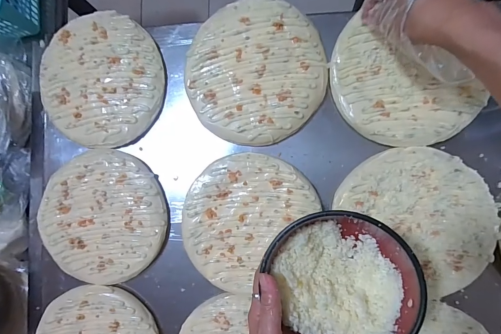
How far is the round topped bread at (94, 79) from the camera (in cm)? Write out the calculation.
Opposite edges: (105, 10), (105, 147)
Physical size ≈ 21.0 cm
Size in pixels = 147 − 10 = 137 px
Focal length ≈ 300 px
Depth = focal length × physical size ÷ size in pixels = 300 × 21.0 ÷ 137 = 46.0 cm
